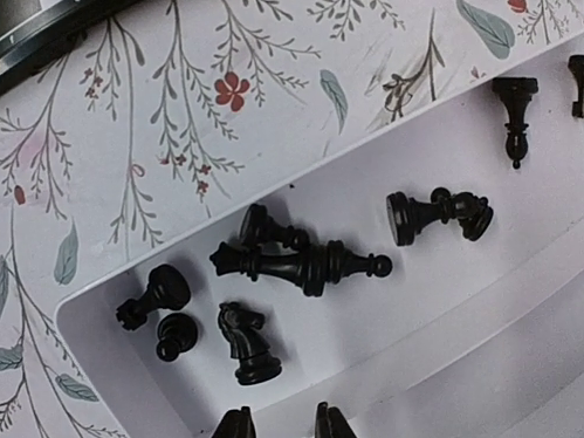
Range to the spot at <512, 232>? Maybe 6.0 inches.
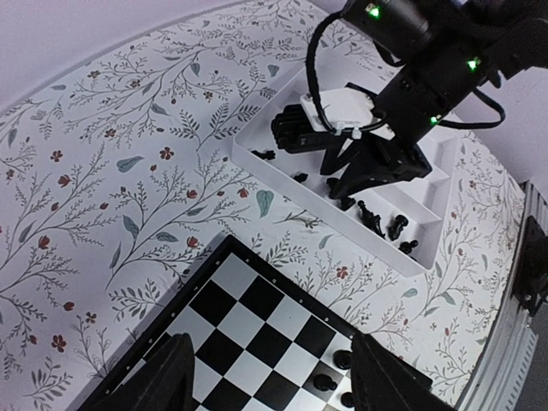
Range to the spot at <408, 104>? Maybe 8.4 inches.
